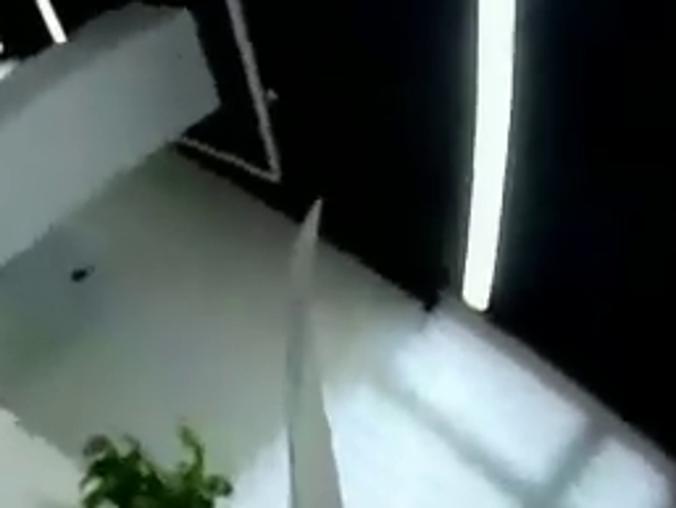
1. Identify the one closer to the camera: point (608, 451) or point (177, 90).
From the camera's viewpoint, the closer of point (608, 451) and point (177, 90) is point (608, 451).
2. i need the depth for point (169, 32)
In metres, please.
From the lens, point (169, 32) is about 2.94 m away.
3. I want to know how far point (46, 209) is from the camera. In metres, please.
Judging by eye, point (46, 209) is 2.87 m from the camera.
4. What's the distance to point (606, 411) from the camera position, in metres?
Along the camera's viewing axis, point (606, 411) is 2.64 m out.
